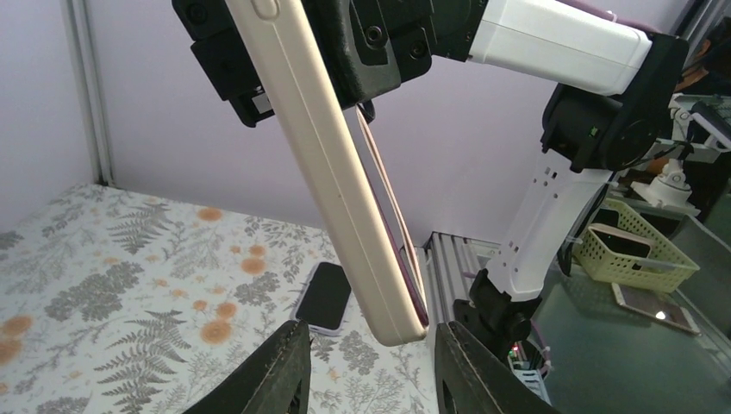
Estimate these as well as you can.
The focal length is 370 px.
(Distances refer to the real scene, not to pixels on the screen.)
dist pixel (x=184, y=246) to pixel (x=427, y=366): 45.5 centimetres
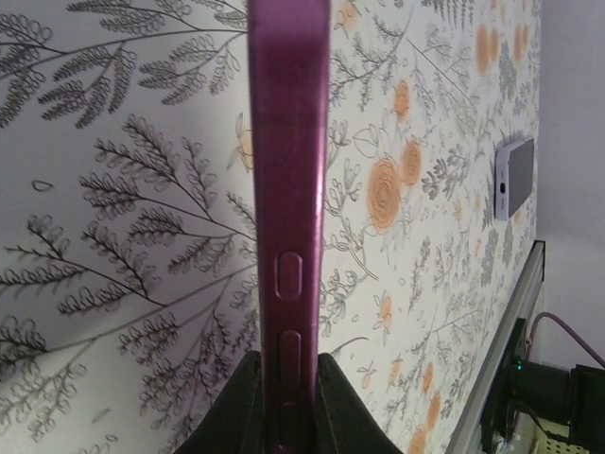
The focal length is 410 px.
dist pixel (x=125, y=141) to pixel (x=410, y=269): 20.5 centimetres
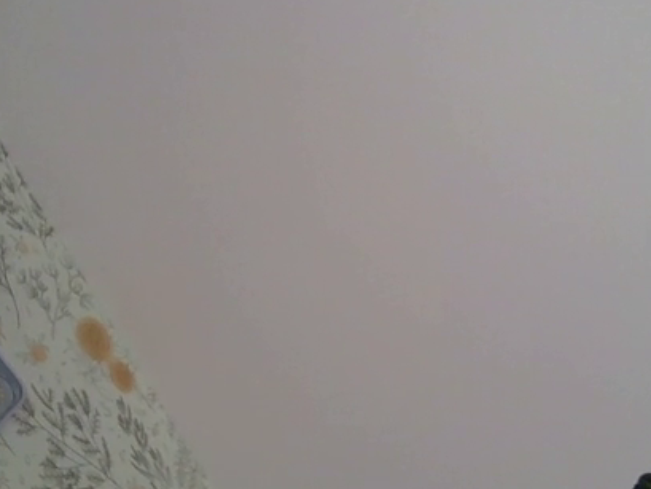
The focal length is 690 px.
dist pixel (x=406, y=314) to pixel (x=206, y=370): 18.5 centimetres
